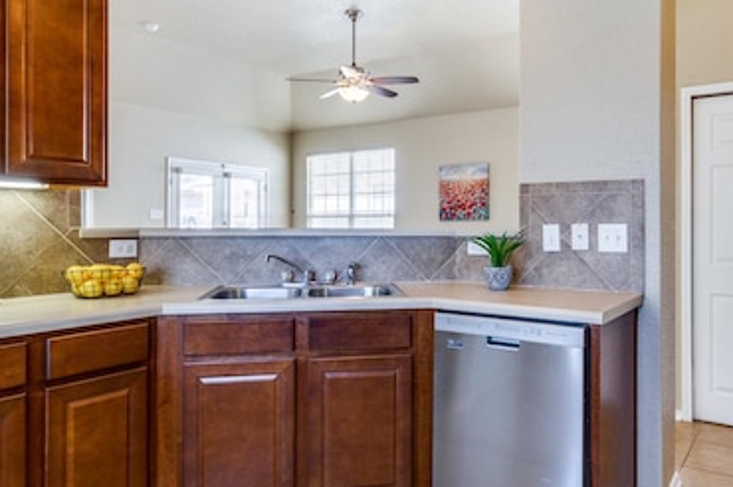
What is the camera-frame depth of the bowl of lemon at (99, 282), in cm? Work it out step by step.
Edges: (67, 282), (143, 276)
True size parallel to the image plane ≈ 31.1 cm
Apparent size = √((143 − 67)² + (282 − 276)²) = 76 px
Focal length ≈ 560 px
Depth = focal length × true size ÷ apparent size = 560 × 31.1 ÷ 76 = 229.2 cm
